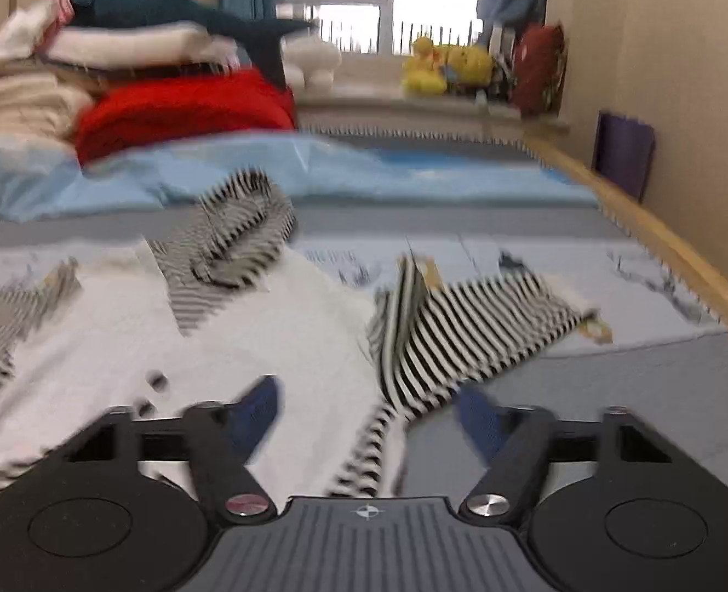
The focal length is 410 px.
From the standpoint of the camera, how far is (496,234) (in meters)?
0.74

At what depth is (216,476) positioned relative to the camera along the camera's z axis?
6.4 cm

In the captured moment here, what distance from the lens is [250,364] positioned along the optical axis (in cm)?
44.7

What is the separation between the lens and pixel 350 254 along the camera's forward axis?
0.66m

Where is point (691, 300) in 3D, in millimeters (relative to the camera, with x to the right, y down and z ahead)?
(591, 10, 566)

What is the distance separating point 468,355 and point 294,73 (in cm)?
124.4

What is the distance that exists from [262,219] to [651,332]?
26.80 inches

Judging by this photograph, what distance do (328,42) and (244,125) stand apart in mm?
697

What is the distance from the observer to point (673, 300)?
56.7cm

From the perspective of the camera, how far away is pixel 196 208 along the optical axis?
31.12 inches

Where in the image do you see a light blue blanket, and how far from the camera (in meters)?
[266, 164], 0.835 meters

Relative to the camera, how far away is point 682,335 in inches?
19.30

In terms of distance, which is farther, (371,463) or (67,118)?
(67,118)

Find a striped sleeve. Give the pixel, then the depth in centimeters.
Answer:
[483, 317], 52.2 centimeters

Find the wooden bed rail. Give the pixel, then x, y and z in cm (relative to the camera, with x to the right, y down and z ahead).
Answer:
(702, 273), at (64.2, -3.9, 57.9)

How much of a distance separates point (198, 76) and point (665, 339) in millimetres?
1143

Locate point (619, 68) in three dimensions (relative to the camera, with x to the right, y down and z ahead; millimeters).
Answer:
(979, -868, 1160)

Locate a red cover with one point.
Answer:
(182,109)

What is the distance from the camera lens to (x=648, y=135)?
1.07 meters

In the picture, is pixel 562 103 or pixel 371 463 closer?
pixel 371 463

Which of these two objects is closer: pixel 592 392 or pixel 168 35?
pixel 592 392
